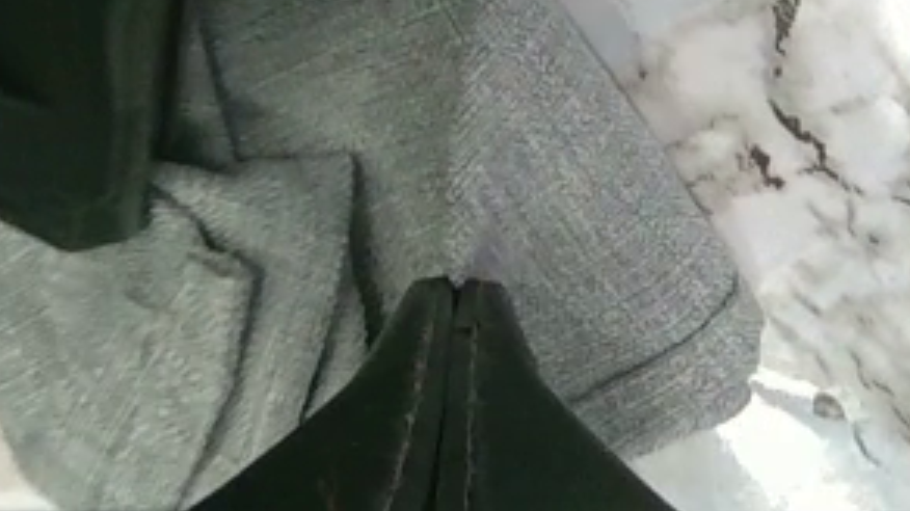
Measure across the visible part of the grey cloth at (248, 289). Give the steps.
Physical span ≈ 9.5 cm
Endpoints: (13, 439), (600, 68)
Apparent span = sqrt((600 - 13)^2 + (439 - 68)^2) = 694 px
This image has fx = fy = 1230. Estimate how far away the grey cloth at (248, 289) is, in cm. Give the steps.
Distance from the camera = focal length * physical span / apparent span = 1230 * 9.5 / 694 = 16.8 cm
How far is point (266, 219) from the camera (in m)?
0.156
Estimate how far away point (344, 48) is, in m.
0.156
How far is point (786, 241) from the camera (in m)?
0.167
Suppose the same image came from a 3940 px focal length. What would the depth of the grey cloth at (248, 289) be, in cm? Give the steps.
Distance from the camera = focal length * physical span / apparent span = 3940 * 9.5 / 694 = 53.9 cm
